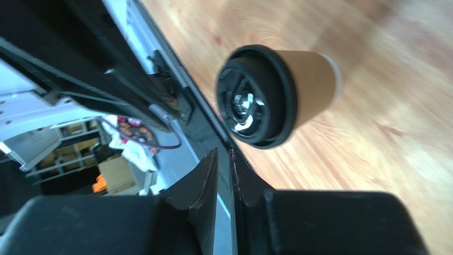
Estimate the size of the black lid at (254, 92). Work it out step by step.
True span ≈ 8.4 cm
Endpoints: (244, 46), (268, 148)
Apparent span = √((268 - 244)² + (148 - 46)²) = 105 px
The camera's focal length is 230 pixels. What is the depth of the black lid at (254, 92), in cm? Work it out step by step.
Distance from the camera = focal length × true span / apparent span = 230 × 8.4 / 105 = 18.4 cm
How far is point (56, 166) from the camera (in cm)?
396.6
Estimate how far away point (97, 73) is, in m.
0.142
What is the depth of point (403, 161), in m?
0.197
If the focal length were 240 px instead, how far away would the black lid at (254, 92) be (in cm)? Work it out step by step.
Distance from the camera = focal length × true span / apparent span = 240 × 8.4 / 105 = 19.2 cm
